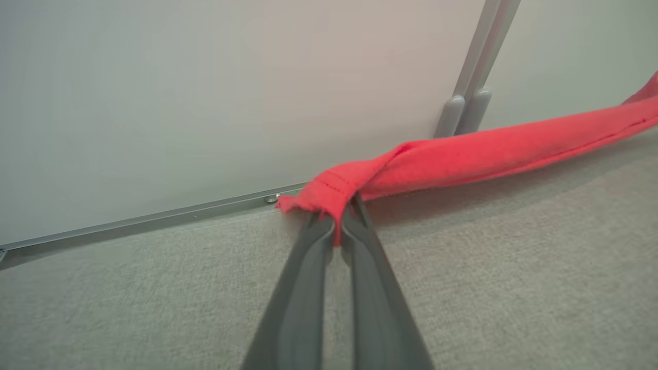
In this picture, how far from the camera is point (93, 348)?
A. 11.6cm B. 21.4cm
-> A
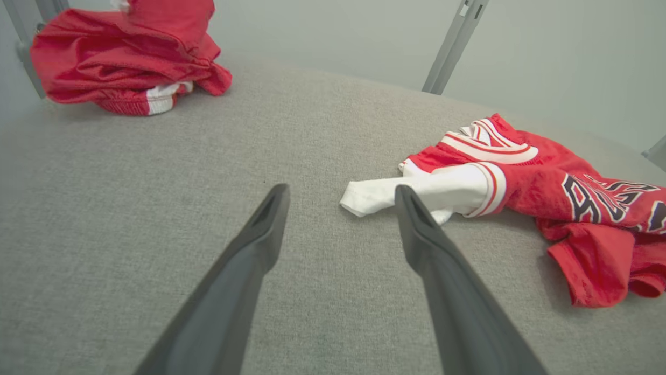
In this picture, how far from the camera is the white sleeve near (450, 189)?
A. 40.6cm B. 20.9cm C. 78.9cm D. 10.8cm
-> B
